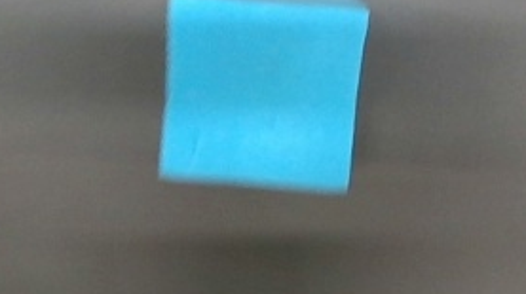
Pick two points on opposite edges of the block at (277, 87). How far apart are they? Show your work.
Physical size ≈ 5.9 cm
Edges: (166, 78), (357, 94)
Size in pixels = √((357 - 166)² + (94 - 78)²) = 192 px
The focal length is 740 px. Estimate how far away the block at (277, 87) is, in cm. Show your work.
Depth = focal length × physical size / size in pixels = 740 × 5.9 / 192 = 22.7 cm
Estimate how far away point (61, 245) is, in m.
0.307
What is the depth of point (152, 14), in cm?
28.0
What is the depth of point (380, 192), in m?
0.303
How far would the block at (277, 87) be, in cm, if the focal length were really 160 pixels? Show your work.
Depth = focal length × physical size / size in pixels = 160 × 5.9 / 192 = 4.9 cm
